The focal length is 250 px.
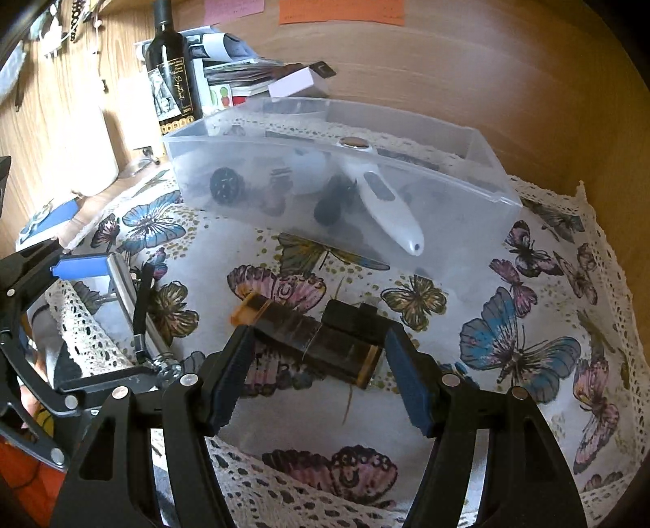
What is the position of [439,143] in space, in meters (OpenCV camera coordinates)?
(0.125, -0.130, 0.214)

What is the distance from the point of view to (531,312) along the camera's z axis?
129mm

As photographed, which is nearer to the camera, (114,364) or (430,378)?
(430,378)

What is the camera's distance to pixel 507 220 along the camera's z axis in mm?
96

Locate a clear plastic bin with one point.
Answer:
(447, 179)

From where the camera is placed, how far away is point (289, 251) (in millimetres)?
167

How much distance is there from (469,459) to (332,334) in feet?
0.284

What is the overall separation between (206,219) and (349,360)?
0.159 m

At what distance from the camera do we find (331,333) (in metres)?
0.120

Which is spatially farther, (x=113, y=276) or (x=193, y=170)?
(x=193, y=170)

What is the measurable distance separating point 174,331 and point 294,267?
84 millimetres

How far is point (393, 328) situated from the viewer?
0.345 ft

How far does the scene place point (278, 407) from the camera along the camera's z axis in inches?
3.94

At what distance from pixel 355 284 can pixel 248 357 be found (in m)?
0.076

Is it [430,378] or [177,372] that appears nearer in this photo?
[430,378]

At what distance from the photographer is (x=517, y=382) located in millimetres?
96

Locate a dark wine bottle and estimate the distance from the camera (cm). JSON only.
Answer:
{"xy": [172, 82], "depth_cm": 22.6}

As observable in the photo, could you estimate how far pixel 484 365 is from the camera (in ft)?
0.360

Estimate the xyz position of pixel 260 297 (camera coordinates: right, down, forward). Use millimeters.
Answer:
(-32, 15, 134)
